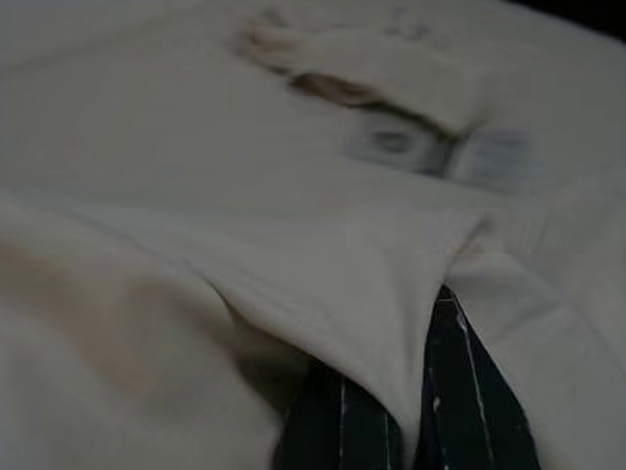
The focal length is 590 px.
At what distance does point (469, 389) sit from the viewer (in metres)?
0.074

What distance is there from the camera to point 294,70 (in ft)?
2.605

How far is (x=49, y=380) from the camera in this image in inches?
3.34

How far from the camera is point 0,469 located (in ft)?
0.246

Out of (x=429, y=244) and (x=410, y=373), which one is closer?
(x=410, y=373)

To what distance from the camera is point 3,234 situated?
95mm

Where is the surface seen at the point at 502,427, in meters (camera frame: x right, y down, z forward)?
(0.023, 0.024, 0.069)

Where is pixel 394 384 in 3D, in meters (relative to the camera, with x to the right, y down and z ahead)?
(0.010, 0.019, 0.073)

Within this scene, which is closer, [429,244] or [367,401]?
[367,401]

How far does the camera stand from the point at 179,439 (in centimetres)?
8.0

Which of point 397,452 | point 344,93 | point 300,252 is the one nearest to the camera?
point 397,452

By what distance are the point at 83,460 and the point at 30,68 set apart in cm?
91.6

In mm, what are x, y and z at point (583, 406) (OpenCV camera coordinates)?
(49, 31, 101)

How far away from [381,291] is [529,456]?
30 millimetres

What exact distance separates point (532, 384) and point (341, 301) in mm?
48

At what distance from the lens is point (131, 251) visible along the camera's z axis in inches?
3.58

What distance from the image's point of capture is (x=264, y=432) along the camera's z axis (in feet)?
0.270

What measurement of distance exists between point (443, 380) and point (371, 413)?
0.011 metres

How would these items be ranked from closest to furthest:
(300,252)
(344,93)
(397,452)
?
(397,452) < (300,252) < (344,93)

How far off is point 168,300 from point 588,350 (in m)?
0.081

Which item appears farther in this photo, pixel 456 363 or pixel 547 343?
pixel 547 343

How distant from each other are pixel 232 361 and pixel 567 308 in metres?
0.072

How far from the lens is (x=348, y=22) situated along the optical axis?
83.4 cm
